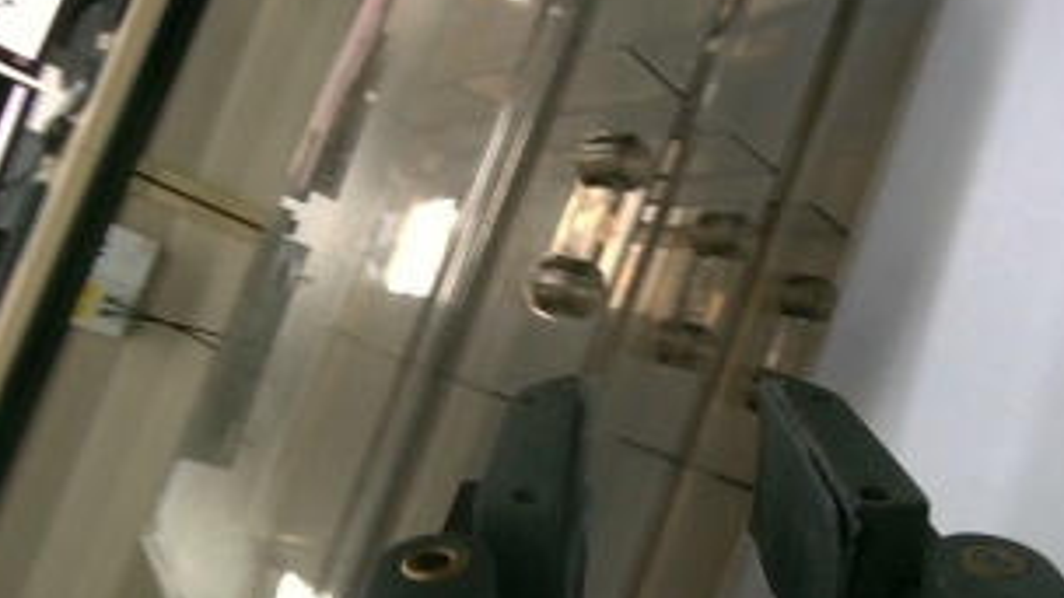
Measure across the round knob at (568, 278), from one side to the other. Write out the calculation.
Real size ≈ 1.1 cm
Opposite edges: (568, 257), (568, 316)
Size in pixels = 316 - 257 = 59 px
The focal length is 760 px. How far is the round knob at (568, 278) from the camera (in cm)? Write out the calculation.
Distance from the camera = focal length × real size / size in pixels = 760 × 1.1 / 59 = 14.2 cm
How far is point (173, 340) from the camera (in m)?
1.26
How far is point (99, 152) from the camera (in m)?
1.12
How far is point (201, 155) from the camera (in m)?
1.22
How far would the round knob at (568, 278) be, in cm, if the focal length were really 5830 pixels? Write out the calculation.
Distance from the camera = focal length × real size / size in pixels = 5830 × 1.1 / 59 = 108.7 cm
